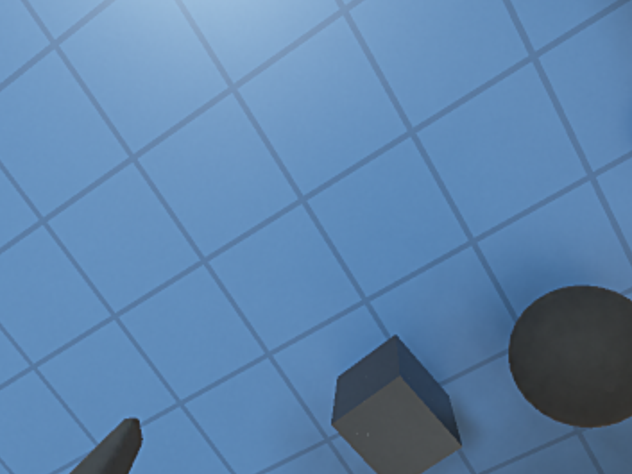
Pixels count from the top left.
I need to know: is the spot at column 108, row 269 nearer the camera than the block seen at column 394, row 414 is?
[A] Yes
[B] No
B

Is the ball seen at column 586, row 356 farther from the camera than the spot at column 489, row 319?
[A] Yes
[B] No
B

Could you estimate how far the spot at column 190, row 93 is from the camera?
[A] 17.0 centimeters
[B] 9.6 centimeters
A

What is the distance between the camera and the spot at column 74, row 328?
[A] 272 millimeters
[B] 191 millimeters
B

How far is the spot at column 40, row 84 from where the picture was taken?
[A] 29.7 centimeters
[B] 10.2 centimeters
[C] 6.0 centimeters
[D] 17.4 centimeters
D

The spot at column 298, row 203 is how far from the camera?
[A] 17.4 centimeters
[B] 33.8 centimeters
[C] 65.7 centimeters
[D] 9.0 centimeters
A

